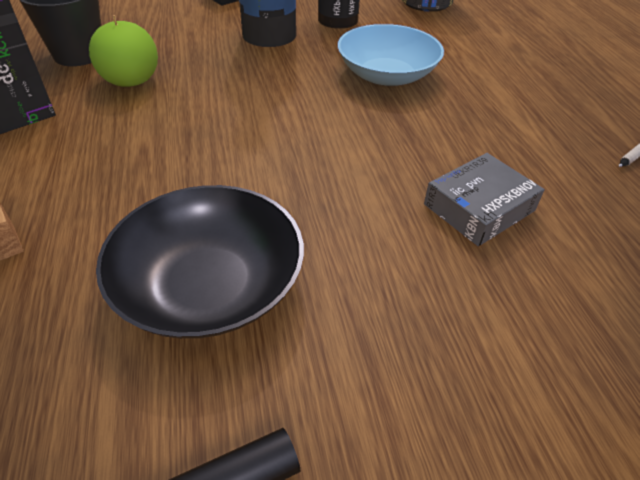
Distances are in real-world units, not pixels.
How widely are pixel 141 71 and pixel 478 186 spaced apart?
39.6 centimetres

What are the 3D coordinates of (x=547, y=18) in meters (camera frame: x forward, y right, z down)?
(0.776, 0.348, -0.339)

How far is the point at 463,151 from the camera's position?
533 mm

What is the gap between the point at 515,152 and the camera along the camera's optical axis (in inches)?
21.02

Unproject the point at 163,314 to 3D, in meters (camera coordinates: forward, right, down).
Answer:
(0.373, -0.115, 0.055)

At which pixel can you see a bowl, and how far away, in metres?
(390, 53), 0.668 metres

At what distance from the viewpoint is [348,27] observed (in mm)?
737

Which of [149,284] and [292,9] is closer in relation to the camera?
[149,284]

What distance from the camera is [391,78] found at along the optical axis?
1.922 feet

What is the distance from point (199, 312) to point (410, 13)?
61.1 centimetres

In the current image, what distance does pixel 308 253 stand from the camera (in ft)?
1.403

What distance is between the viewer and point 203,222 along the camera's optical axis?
1.422ft

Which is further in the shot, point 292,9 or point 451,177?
point 292,9

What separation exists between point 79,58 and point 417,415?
58.4 centimetres

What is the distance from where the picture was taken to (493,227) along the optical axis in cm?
43.1

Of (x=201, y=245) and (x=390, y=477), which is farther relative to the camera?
(x=201, y=245)

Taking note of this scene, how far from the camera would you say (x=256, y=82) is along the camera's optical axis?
0.623 m

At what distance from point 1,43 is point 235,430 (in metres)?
0.434
